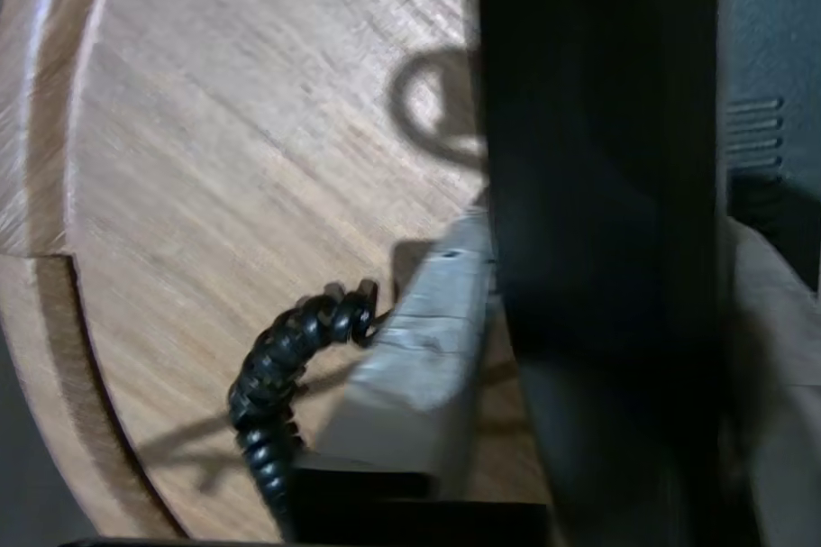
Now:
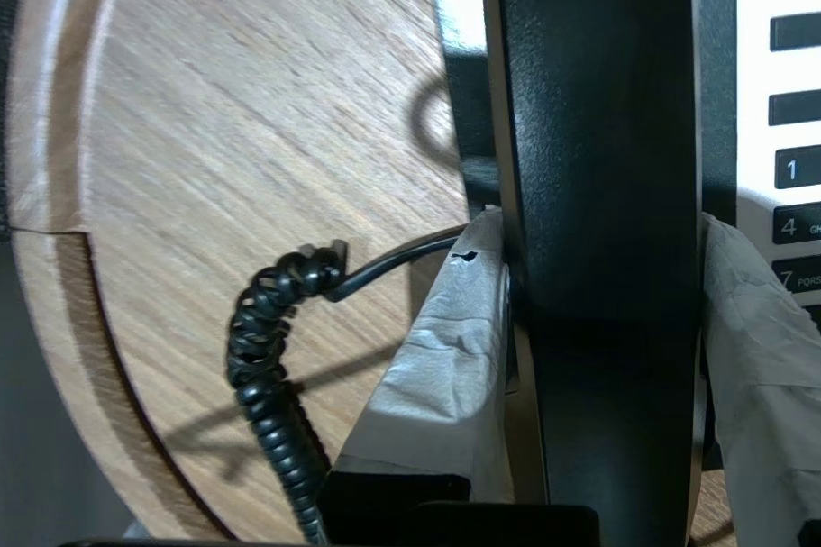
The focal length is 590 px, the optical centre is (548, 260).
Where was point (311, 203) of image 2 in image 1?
[319, 231]
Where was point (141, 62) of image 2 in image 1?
[135, 71]
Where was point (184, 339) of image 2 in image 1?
[175, 372]
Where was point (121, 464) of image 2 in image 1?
[103, 504]
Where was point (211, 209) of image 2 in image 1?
[209, 234]
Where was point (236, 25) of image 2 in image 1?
[242, 34]
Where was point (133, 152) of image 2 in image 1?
[124, 170]
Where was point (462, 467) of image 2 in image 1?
on the gripper
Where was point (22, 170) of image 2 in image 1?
out of view
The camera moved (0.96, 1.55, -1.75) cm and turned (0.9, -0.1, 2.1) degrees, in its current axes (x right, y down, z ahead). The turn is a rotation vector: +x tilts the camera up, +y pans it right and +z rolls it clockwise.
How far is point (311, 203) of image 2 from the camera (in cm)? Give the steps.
Same point in image 1: (319, 231)
Lens distortion: small
Corrected for the turn = (319, 231) rotated by (-0.9, 0.1, -2.1) degrees = (320, 249)
Disparity in y = 249 − 203 = 46 px
Pixels from centre = 249 − 260 = -11 px
Depth = (focal length × move down − pixels from centre × move ahead) ÷ disparity = (590 × 1.55 − (-11) × (-1.75)) ÷ 46 = (914.5 − 19.25) ÷ 46 = 895.25 ÷ 46 = 19.5 cm
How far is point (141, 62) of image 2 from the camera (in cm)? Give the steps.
Same point in image 1: (135, 71)
Lens distortion: small
Corrected for the turn = (135, 71) rotated by (-0.9, 0.1, -2.1) degrees = (132, 97)
Disparity in y = 97 − 62 = 35 px
Pixels from centre = 97 − 260 = -163 px
Depth = (focal length × move down − pixels from centre × move ahead) ÷ disparity = (590 × 1.55 − (-163) × (-1.75)) ÷ 35 = (914.5 − 285.25) ÷ 35 = 629.25 ÷ 35 = 18.0 cm
